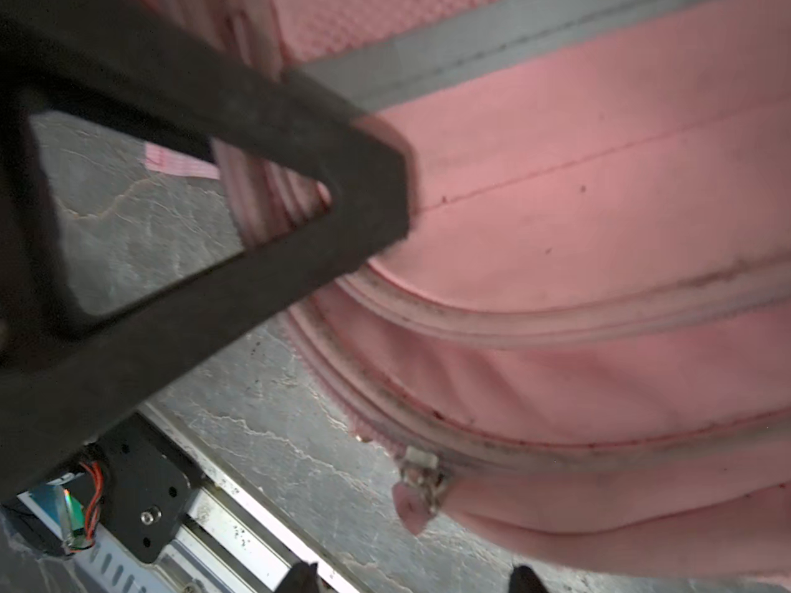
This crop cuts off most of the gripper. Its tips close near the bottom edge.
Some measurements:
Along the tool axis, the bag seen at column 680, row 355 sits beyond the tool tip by 1.9 centimetres.
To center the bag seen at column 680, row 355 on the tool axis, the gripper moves 6.0 centimetres right and 4.4 centimetres up.
